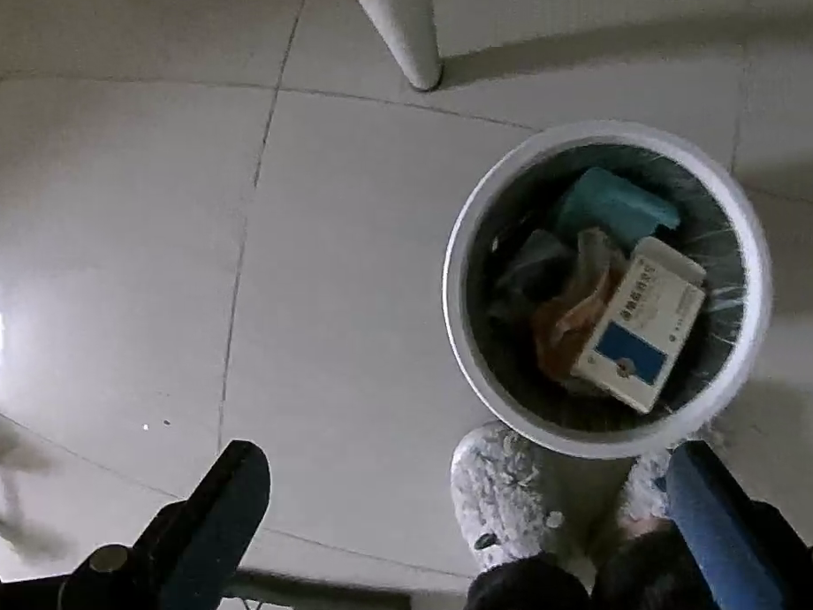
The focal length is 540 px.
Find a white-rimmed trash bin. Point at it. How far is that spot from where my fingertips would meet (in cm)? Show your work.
Where the fingertips would meet: pixel (467, 434), depth ≈ 13.1 cm
White-rimmed trash bin: pixel (733, 278), depth ≈ 41.3 cm
Ahead = object depth - fingertip depth = 41.3 - 13.1 = 28.2 cm
Right of the fingertips ≈ 21.9 cm
Down from the fingertips ≈ -4.7 cm
Distance = √(ahead² + right² + down²) = √(28.2² + 21.9² + (-4.7)²) = 36.0 cm
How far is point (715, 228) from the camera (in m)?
0.413
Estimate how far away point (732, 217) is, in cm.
38.6
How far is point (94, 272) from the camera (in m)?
0.670
